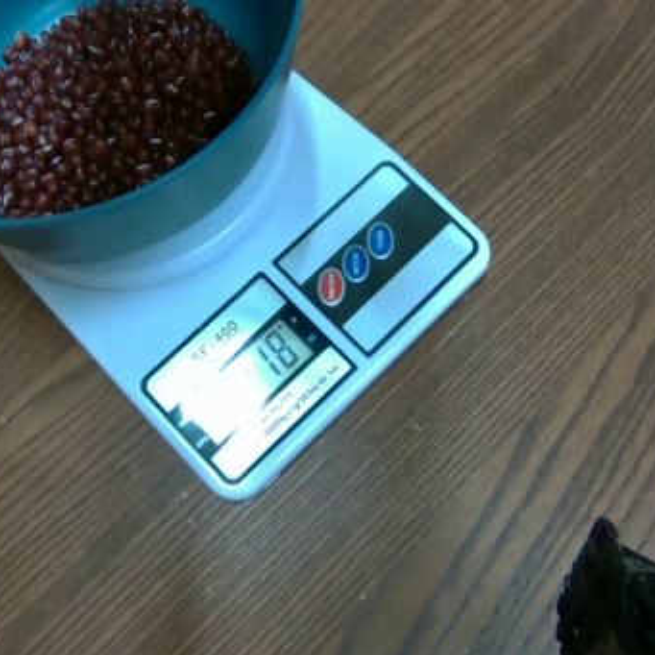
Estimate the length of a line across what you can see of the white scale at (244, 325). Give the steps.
Actual size ≈ 15.0 cm
Edges: (117, 383), (382, 143)
Apparent size = √((382 - 117)² + (383 - 143)²) = 358 px
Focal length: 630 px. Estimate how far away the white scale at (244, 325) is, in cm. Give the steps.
Depth = focal length × actual size / apparent size = 630 × 15.0 / 358 = 26.4 cm
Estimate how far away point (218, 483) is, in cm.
23.9
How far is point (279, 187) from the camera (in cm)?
26.5
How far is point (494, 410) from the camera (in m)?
0.252
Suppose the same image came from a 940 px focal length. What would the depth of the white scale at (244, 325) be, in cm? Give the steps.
Depth = focal length × actual size / apparent size = 940 × 15.0 / 358 = 39.4 cm
